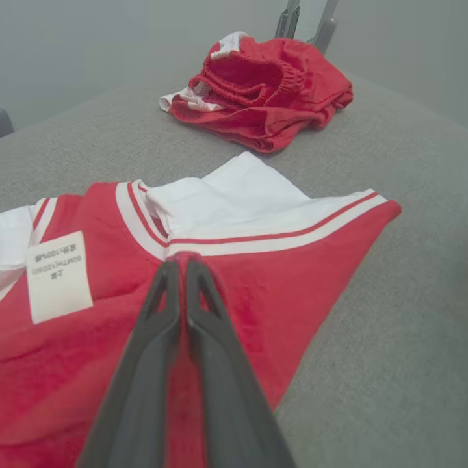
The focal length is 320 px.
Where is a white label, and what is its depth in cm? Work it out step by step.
Location: (57, 272)
Edges: (28, 281), (86, 273)
Span in pixels = √((86 - 28)² + (281 - 273)²) = 59 px
Actual span ≈ 3.1 cm
Depth = focal length · actual span / span in pixels = 320 · 3.1 / 59 = 16.8 cm
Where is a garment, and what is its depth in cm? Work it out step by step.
Location: (268, 90)
Edges: (210, 49), (295, 134)
Span in pixels = √((295 - 210)² + (134 - 49)²) = 120 px
Actual span ≈ 12.1 cm
Depth = focal length · actual span / span in pixels = 320 · 12.1 / 120 = 32.3 cm
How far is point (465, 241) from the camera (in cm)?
26.8
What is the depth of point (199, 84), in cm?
33.7
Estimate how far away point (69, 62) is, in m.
0.598
